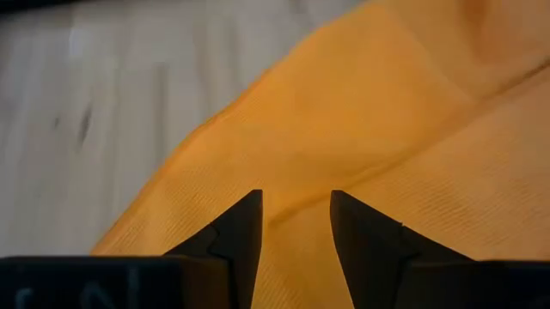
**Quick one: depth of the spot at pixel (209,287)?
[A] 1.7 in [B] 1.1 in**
A

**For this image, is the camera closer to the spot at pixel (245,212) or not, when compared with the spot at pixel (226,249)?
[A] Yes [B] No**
B

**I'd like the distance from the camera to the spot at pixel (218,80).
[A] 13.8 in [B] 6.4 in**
B

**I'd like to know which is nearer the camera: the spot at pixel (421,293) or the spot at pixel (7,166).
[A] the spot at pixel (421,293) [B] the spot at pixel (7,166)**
A

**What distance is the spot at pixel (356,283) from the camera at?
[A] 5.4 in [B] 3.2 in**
B

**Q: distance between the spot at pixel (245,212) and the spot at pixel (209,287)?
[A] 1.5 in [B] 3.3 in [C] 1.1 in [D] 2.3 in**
A

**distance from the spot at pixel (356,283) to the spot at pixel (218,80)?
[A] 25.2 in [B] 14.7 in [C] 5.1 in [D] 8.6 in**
C

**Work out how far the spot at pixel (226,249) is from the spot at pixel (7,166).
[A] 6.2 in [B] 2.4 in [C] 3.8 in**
A

